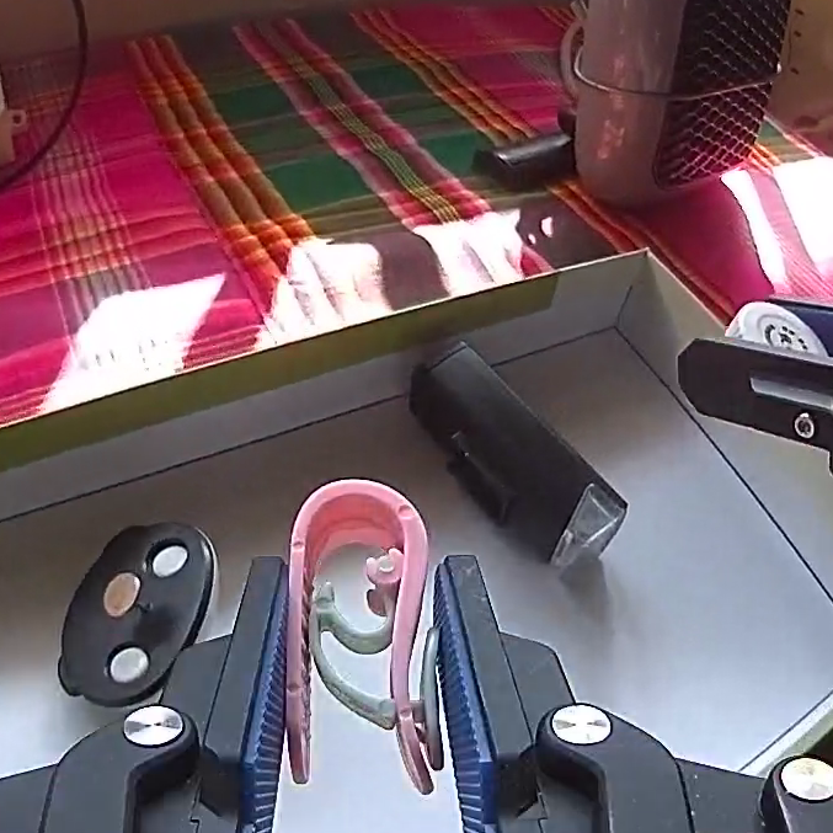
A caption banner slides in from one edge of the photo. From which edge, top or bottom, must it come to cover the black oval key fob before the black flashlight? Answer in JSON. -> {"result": "bottom"}
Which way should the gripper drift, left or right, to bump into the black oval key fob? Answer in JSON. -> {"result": "left"}
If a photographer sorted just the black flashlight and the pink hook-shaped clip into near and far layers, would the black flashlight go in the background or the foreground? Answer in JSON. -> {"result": "the background"}
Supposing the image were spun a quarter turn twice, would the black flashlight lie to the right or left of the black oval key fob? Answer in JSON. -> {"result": "left"}
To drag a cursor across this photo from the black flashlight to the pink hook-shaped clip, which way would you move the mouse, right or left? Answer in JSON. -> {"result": "left"}
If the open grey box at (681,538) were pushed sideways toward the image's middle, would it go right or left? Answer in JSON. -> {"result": "left"}
